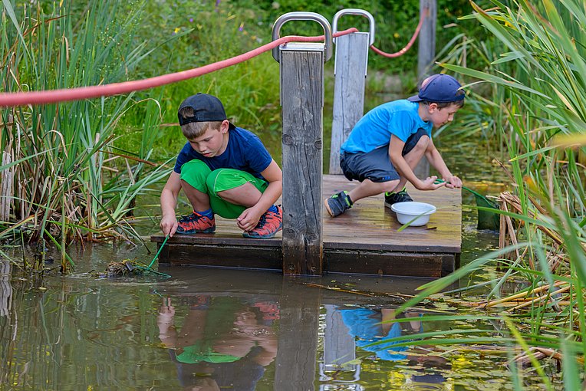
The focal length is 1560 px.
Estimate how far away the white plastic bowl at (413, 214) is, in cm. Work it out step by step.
Endpoints: (391, 205), (436, 211)
True size: about 22.4 cm
Apparent size = sqrt((436 - 391)^2 + (211 - 205)^2) = 45 px
Depth = focal length * true size / apparent size = 1560 * 22.4 / 45 = 776.5 cm
